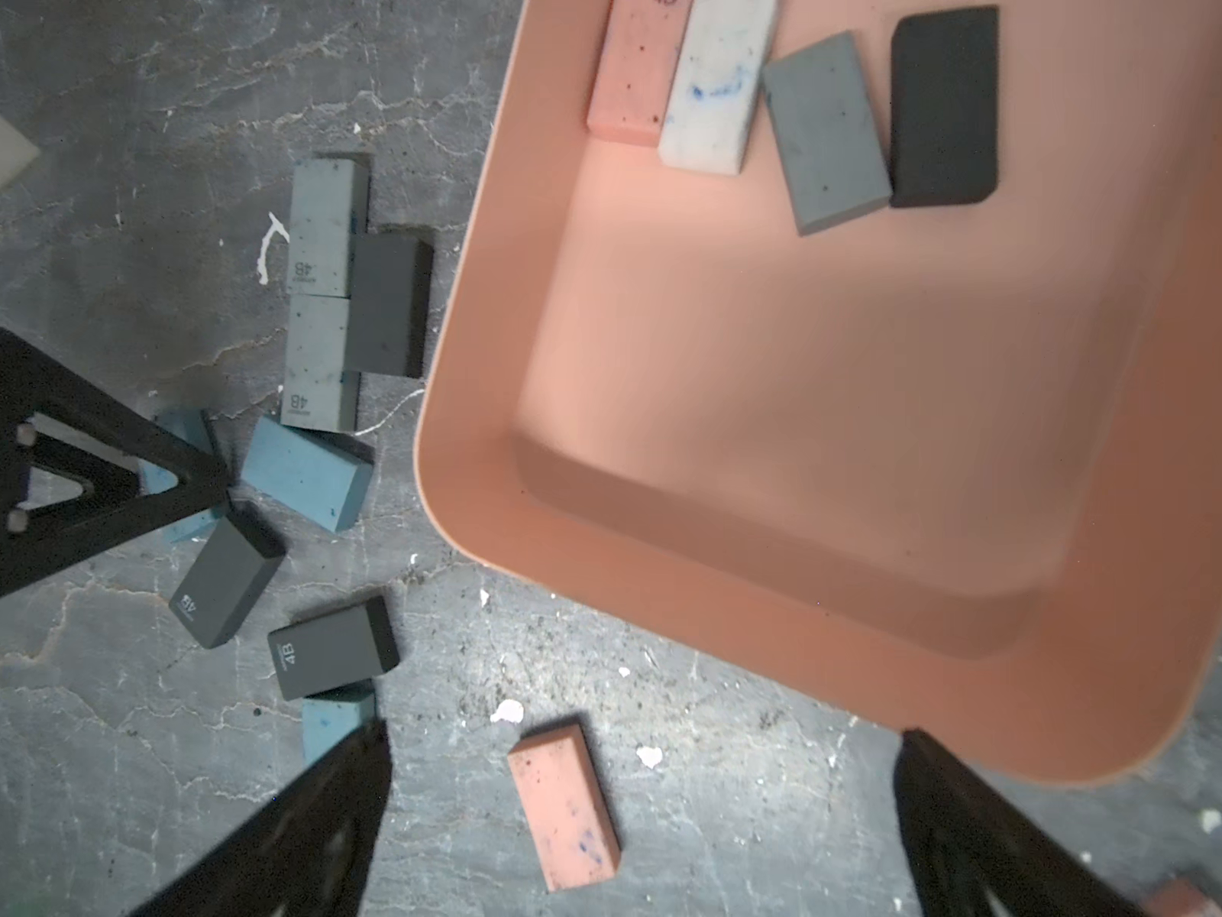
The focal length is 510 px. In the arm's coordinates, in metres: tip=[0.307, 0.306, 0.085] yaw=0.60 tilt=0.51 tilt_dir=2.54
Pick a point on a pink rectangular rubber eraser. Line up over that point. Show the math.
Pink rectangular rubber eraser: at (641, 43)
Spot straight below the gripper: (697, 627)
Gap right in the picture ≈ -0.016 m
Gap up in the picture ≈ 0.170 m
Picture right, in the arm's axes = (cos(yaw), sin(yaw)) = (cos(0.60), sin(0.60)) = (0.825, 0.565)
Picture up, in the arm's axes = (-sin(yaw), cos(yaw)) = (-0.565, 0.825)
Move = gap right × picture right + gap up × picture up = -0.016 × (0.825, 0.565) + 0.170 × (-0.565, 0.825) = (-0.109, 0.131) m
Target = tip + move = (0.307, 0.306) + (-0.109, 0.131) = (0.198, 0.437) m
Distance to move = √((-0.109)² + 0.131²) = 0.170 m
Lined up before moving (within 0.02 m)? 0.170 ≥ 0.02, so no
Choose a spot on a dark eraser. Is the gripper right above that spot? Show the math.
Dark eraser: at (331, 651)
Spot straight below the gripper: (697, 627)
Gap right in the picture ≈ -0.131 m
Gap up in the picture ≈ -0.014 m
Picture right, in the arm's axes = (cos(yaw), sin(yaw)) = (cos(0.60), sin(0.60)) = (0.825, 0.565)
Picture up, in the arm's axes = (-sin(yaw), cos(yaw)) = (-0.565, 0.825)
Move = gap right × picture right + gap up × picture up = -0.131 × (0.825, 0.565) + (-0.014) × (-0.565, 0.825) = (-0.100, -0.086) m
Target = tip + move = (0.307, 0.306) + (-0.100, -0.086) = (0.207, 0.220) m
Distance to move = √((-0.100)² + (-0.086)²) = 0.132 m
Lined up (within 0.02 m)? 0.132 ≥ 0.02, so no
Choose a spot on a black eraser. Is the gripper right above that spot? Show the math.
Black eraser: at (224, 584)
Spot straight below the gripper: (697, 627)
Gap right in the picture ≈ -0.177 m
Gap up in the picture ≈ 0.006 m
Picture right, in the arm's axes = (cos(yaw), sin(yaw)) = (cos(0.60), sin(0.60)) = (0.825, 0.565)
Picture up, in the arm's axes = (-sin(yaw), cos(yaw)) = (-0.565, 0.825)
Move = gap right × picture right + gap up × picture up = -0.177 × (0.825, 0.565) + 0.006 × (-0.565, 0.825) = (-0.149, -0.095) m
Target = tip + move = (0.307, 0.306) + (-0.149, -0.095) = (0.158, 0.211) m
Distance to move = √((-0.149)² + (-0.095)²) = 0.177 m
Lined up (within 0.02 m)? 0.177 ≥ 0.02, so no
